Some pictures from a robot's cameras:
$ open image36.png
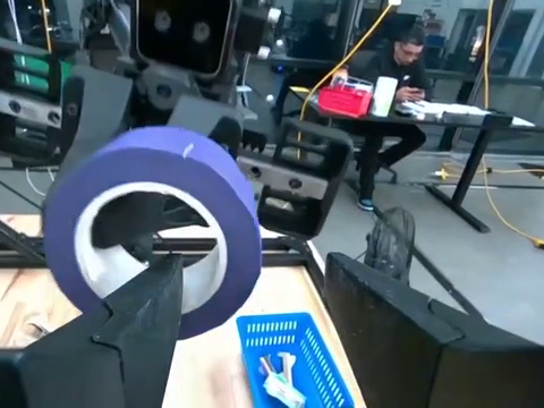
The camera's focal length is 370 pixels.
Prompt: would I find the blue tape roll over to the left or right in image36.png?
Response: Left

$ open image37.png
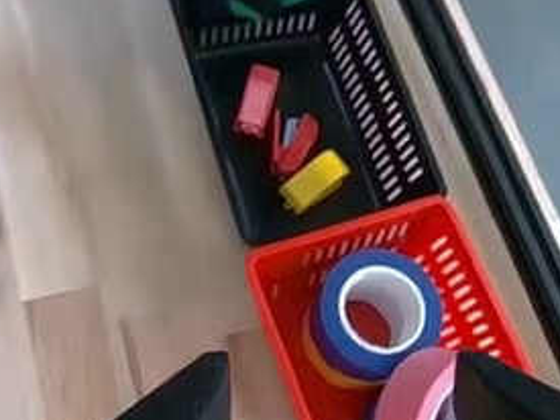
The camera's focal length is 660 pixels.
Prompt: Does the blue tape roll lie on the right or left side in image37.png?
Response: Right

